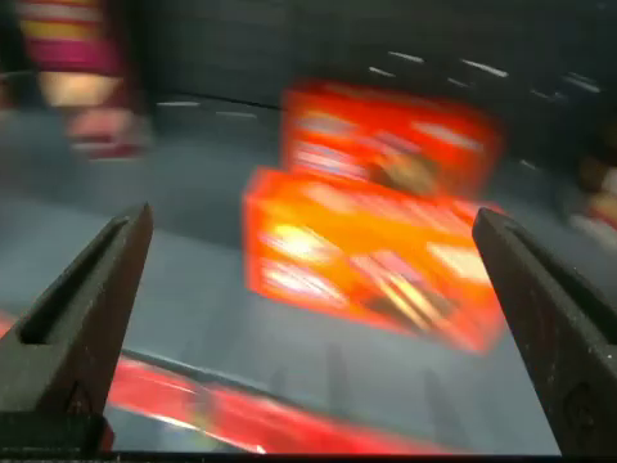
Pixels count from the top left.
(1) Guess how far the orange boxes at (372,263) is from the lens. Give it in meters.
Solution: 0.27 meters
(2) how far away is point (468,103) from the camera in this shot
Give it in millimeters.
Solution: 381 millimeters
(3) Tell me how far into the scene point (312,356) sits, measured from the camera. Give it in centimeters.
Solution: 30 centimeters
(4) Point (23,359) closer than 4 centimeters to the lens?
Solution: no
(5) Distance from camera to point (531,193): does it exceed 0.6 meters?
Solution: no
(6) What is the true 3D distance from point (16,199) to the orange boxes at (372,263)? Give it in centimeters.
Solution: 34 centimeters
